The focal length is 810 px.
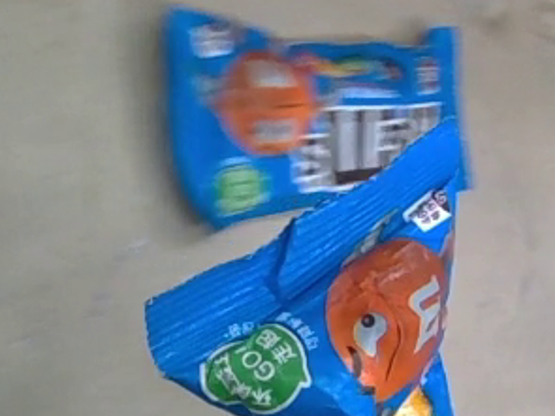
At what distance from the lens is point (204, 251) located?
0.834ft

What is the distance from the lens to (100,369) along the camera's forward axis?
0.23m

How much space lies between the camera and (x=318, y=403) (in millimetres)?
114

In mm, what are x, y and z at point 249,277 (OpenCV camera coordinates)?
(-4, 10, 121)

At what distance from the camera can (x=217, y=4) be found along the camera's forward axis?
0.864 feet

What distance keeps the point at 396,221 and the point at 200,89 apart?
0.390ft

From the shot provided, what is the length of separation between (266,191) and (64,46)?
0.07m

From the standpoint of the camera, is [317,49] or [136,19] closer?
[136,19]

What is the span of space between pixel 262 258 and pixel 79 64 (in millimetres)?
127

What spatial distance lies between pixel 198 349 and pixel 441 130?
0.06 meters

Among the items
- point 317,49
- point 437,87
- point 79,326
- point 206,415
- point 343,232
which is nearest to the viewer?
point 343,232

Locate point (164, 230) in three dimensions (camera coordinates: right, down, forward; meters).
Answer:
(-0.032, 0.007, 0.246)

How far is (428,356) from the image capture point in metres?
0.14

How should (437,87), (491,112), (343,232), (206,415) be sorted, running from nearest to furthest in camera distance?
(343,232)
(206,415)
(437,87)
(491,112)

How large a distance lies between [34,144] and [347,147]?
0.318ft

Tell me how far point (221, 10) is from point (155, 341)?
16.8 cm

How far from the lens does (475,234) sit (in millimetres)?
345

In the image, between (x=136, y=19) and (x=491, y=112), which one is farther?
(x=491, y=112)

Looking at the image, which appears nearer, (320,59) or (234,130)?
(234,130)

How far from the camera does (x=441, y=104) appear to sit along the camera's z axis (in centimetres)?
31.4

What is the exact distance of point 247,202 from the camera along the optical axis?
0.25 m

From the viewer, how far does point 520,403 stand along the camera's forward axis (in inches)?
14.37

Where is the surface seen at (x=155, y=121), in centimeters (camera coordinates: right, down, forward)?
(-3.4, -2.4, 24.6)
